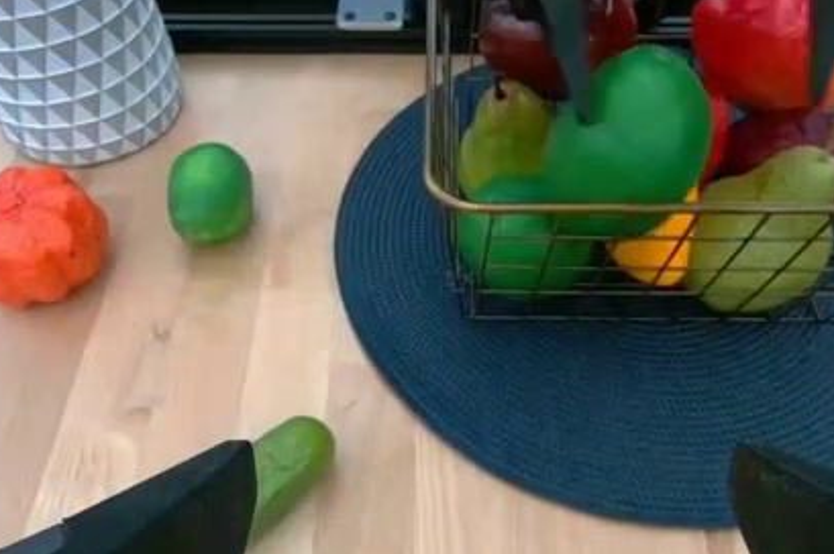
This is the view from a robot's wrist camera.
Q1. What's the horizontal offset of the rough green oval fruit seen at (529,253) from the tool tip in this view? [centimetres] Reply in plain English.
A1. I'd say 3.5 centimeters to the right.

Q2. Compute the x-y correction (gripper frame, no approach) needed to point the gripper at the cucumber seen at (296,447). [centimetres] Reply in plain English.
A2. It's 7.3 centimeters to the left and 8.4 centimeters down.

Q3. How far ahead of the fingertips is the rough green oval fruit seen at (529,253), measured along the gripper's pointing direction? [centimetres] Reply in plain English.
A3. About 21.5 centimeters.

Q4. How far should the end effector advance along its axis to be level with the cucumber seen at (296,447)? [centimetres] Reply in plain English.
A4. Around 17.7 centimeters to go.

